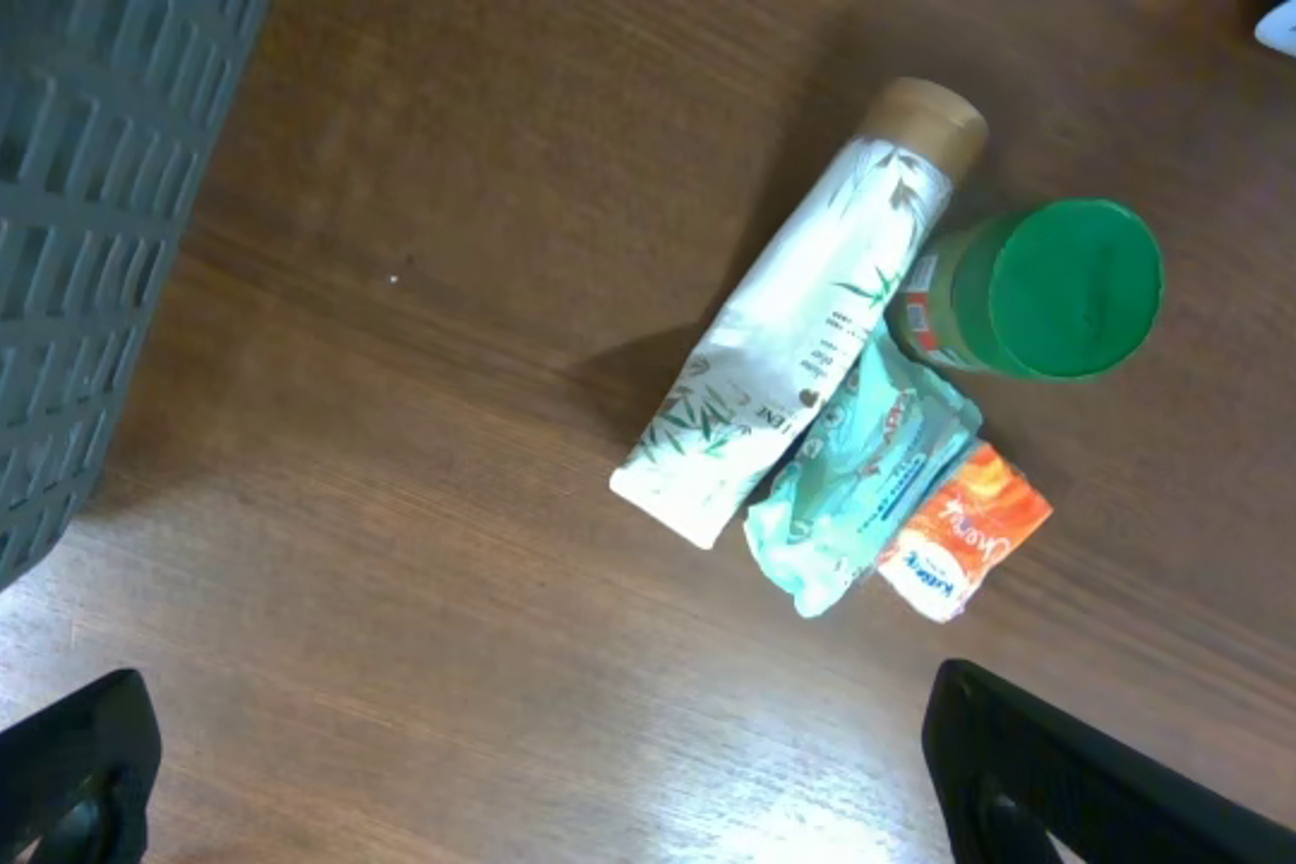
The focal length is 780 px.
> To hold on to the lid located at [1076, 291] with a single half-width crop, which side should I cut away, left or right?
left
> Which is nearer to bumping into the top border of the picture: the blue-green packet located at [894, 430] or the lid located at [1076, 291]?
the lid
> Suppose the lid located at [1076, 291] and a cup placed at the exact middle of the image trade positions. Which way does the cup travel, left or right?
right
